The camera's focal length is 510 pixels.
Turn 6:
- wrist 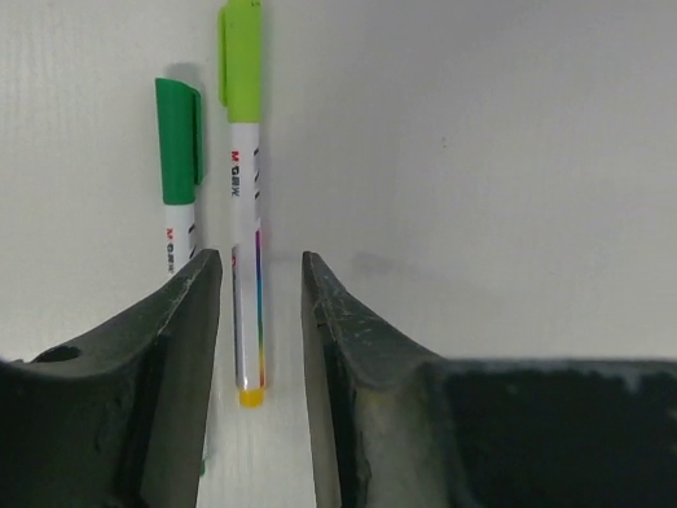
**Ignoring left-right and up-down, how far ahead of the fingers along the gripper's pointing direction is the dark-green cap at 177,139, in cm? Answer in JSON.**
{"value_cm": 4.0}

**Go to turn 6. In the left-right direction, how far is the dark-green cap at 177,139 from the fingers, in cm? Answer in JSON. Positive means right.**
{"right_cm": -3.6}

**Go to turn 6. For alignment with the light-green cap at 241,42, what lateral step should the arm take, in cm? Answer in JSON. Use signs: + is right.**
{"right_cm": -1.5}

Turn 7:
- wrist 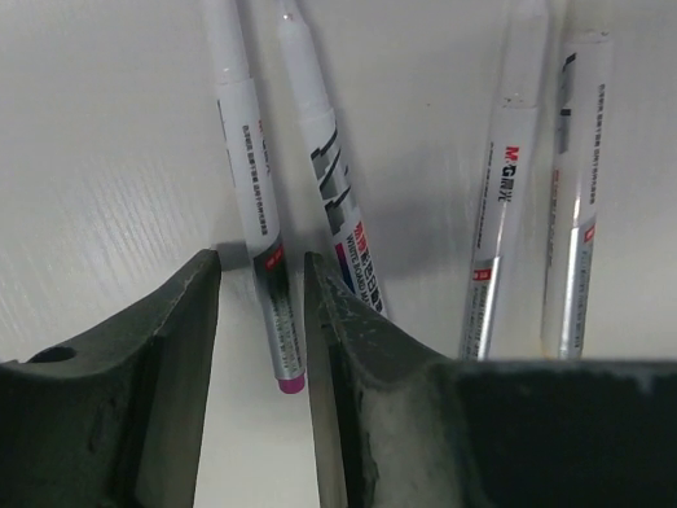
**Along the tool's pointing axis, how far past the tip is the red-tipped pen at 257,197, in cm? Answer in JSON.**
{"value_cm": 0.5}

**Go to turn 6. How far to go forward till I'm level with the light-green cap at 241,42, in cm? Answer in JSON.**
{"value_cm": 6.4}

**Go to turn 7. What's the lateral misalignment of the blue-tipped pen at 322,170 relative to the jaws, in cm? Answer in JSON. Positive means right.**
{"right_cm": 0.9}

